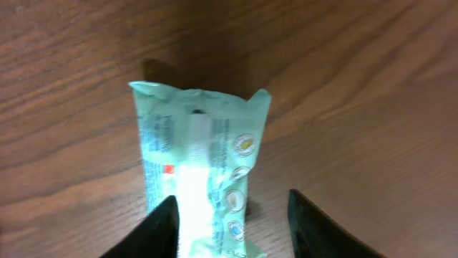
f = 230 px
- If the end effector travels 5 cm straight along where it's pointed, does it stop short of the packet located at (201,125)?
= no
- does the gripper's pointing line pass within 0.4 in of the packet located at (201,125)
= no
